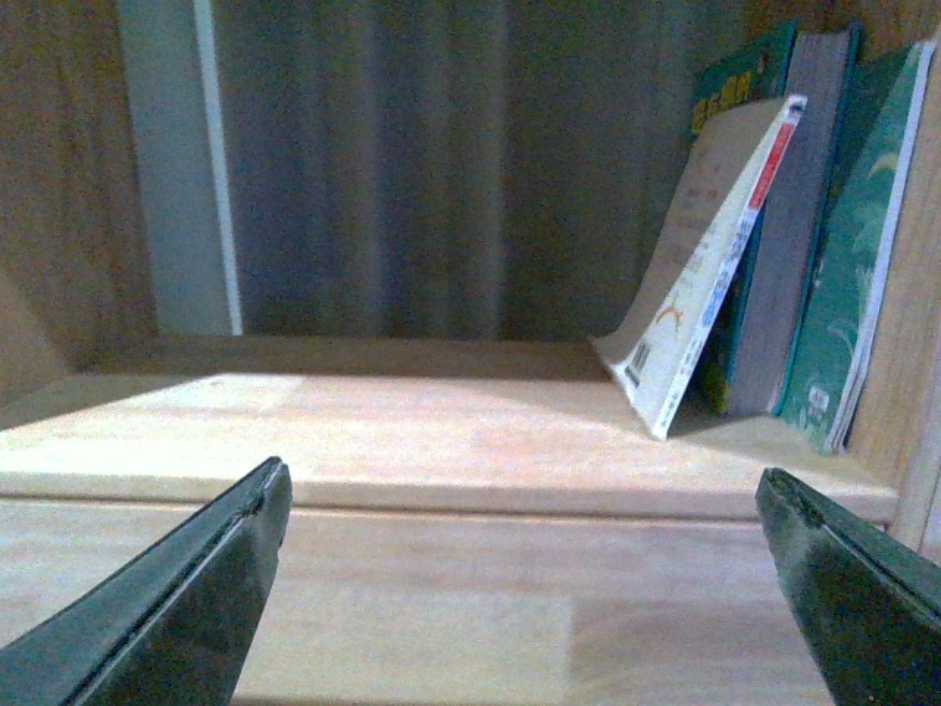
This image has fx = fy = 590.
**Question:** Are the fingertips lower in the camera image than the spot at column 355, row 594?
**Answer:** No.

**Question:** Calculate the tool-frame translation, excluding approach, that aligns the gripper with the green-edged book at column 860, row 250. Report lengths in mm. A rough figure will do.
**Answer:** 212 mm to the right, 41 mm down.

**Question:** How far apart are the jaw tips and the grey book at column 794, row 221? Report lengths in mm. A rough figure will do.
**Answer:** ~349 mm.

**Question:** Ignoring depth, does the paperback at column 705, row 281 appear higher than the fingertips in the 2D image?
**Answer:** Yes.

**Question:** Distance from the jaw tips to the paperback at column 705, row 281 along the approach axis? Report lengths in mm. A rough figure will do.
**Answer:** ~254 mm.

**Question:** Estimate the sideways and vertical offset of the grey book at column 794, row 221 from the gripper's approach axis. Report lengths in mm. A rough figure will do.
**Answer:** 197 mm to the right, 39 mm down.

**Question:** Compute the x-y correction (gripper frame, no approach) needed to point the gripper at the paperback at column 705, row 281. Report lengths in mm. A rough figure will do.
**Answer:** 135 mm to the right, 67 mm down.

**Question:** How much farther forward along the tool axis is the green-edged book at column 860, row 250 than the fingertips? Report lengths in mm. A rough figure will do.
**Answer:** ~236 mm.

